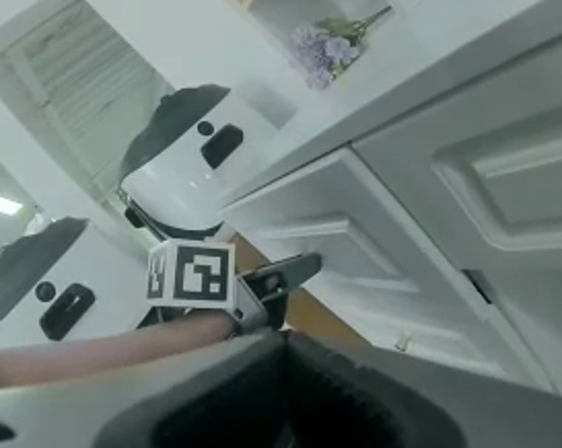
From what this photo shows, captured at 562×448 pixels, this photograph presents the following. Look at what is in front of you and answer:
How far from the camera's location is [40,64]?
79.35 inches

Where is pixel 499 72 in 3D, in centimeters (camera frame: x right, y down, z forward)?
(9.0, -6.0, 10.3)

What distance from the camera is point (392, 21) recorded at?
0.42 metres

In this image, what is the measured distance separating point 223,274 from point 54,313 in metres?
0.70

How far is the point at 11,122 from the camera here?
1.28 metres

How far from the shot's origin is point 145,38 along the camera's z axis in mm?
1392

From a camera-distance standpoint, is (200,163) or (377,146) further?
(200,163)

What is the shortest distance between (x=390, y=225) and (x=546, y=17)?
18.3 centimetres

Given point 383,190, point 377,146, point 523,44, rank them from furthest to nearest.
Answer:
point 383,190 > point 377,146 > point 523,44

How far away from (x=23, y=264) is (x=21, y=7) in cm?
172.6

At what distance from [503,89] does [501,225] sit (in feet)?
0.33

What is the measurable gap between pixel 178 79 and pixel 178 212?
0.97 m

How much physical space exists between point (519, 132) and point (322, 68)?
474 millimetres

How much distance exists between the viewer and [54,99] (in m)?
2.53

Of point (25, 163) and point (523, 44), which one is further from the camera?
point (25, 163)

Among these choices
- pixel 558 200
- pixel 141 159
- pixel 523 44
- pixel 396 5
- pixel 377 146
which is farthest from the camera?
pixel 141 159

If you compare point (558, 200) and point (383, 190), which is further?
point (383, 190)

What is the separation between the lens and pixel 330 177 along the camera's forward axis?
240mm

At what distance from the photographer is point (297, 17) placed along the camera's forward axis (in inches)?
24.75

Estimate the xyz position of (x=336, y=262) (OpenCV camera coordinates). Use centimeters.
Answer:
(6.7, 4.7, 37.3)

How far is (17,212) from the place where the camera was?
3.24 m

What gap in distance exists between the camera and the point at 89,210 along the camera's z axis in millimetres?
1442

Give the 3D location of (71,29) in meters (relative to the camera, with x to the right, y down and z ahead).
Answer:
(-1.774, -1.569, 2.008)
